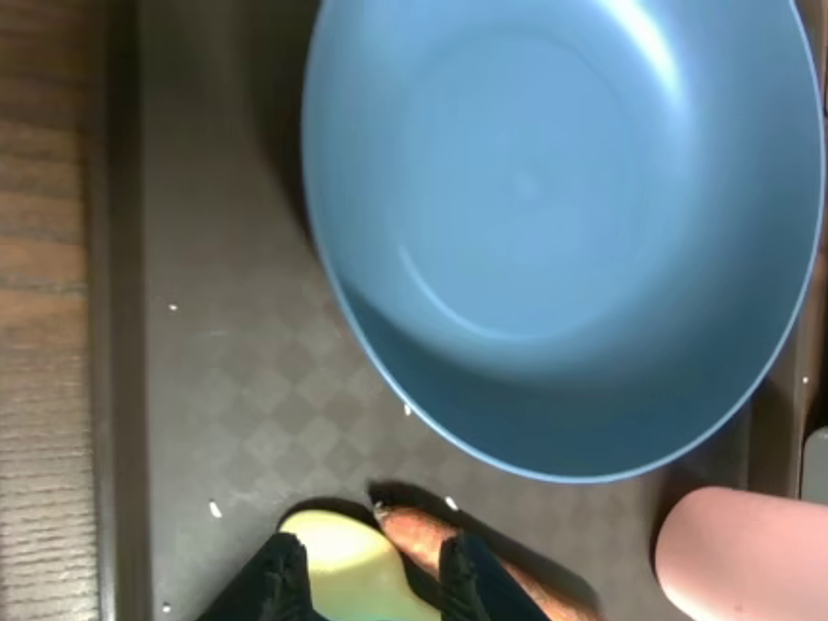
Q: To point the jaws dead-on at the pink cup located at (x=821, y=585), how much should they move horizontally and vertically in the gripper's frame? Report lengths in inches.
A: Aligning the claw with the pink cup located at (x=821, y=585) in the gripper frame takes 6.0 in to the right and 3.5 in down.
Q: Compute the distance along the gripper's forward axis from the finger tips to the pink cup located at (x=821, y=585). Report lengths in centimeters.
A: 7.9 cm in the pointing direction.
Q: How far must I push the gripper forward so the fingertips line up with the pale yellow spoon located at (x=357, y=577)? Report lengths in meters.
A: About 0.088 m along the axis.
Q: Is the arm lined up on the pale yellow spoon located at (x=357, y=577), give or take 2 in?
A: no
